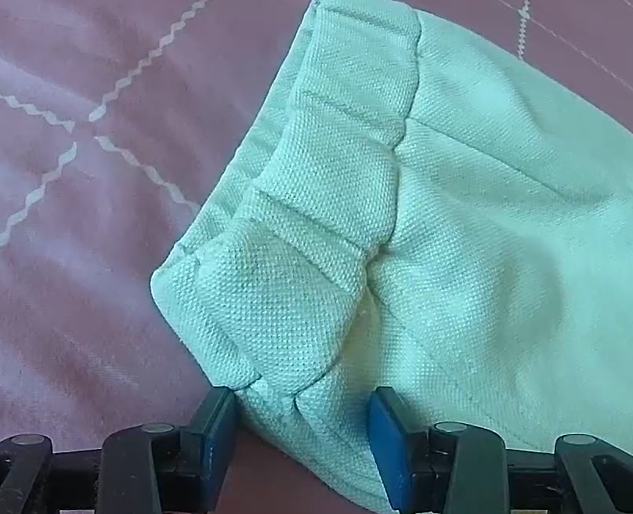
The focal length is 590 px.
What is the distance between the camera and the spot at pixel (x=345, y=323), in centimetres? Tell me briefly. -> The depth of the spot at pixel (x=345, y=323) is 13.7 centimetres.
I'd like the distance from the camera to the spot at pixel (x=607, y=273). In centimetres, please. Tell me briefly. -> The spot at pixel (x=607, y=273) has a depth from the camera of 20.2 centimetres.
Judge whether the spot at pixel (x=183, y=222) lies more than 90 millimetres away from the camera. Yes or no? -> Yes
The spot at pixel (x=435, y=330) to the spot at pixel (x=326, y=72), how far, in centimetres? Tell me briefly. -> distance from the spot at pixel (x=435, y=330) to the spot at pixel (x=326, y=72) is roughly 8.6 centimetres
